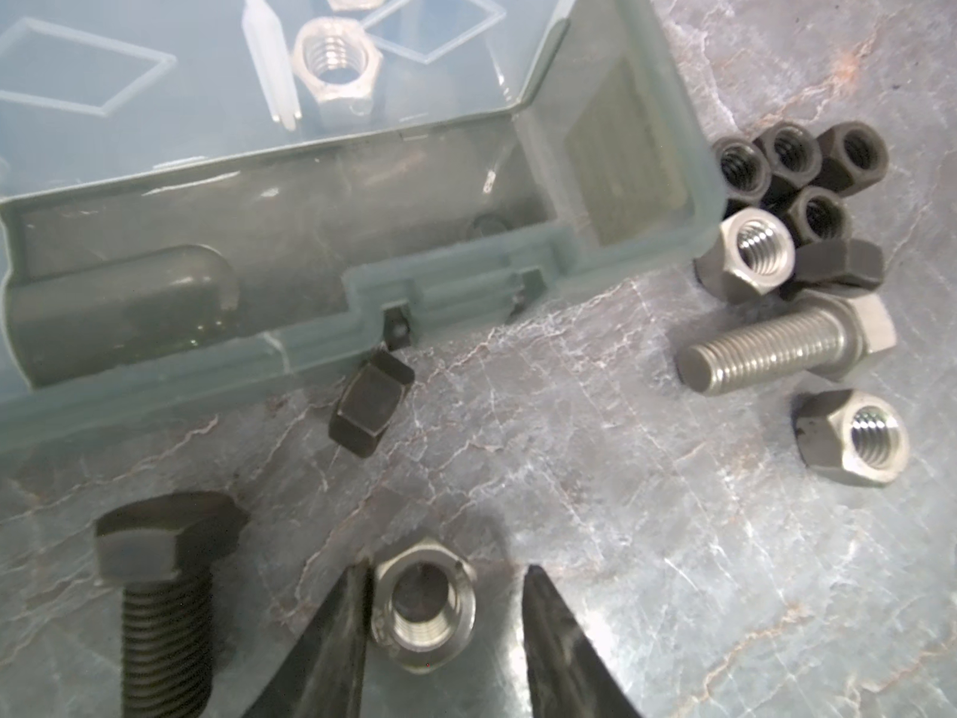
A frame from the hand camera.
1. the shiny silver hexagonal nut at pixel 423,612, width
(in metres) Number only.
0.024
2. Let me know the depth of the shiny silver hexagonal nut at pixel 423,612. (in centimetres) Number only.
9.9
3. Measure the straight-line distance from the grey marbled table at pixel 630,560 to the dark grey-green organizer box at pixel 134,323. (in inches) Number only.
5.6
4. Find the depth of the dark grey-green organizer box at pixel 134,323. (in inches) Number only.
3.9
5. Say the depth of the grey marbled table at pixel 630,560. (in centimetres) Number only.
11.0
